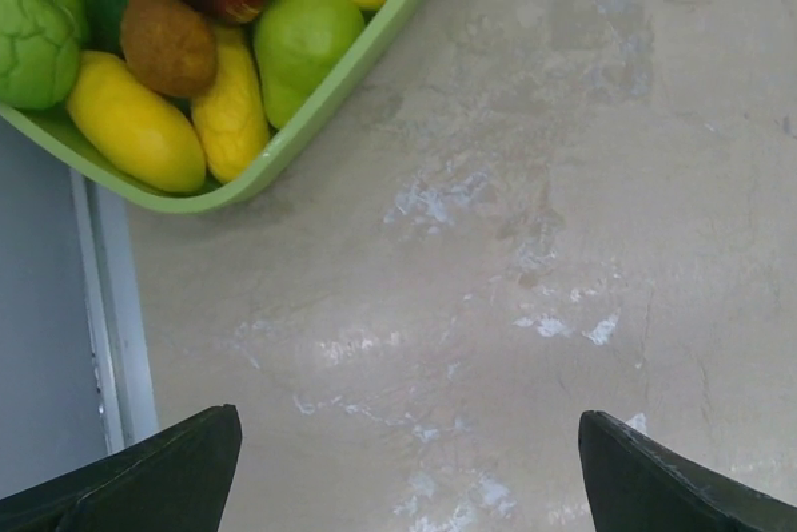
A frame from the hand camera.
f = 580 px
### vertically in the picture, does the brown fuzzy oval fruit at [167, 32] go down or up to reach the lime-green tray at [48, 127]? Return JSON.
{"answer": "down"}

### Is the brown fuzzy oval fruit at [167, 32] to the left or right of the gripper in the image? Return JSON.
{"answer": "left"}

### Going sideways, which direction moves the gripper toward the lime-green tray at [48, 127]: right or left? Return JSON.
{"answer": "left"}

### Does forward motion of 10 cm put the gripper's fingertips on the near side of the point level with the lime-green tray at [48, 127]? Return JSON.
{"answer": true}

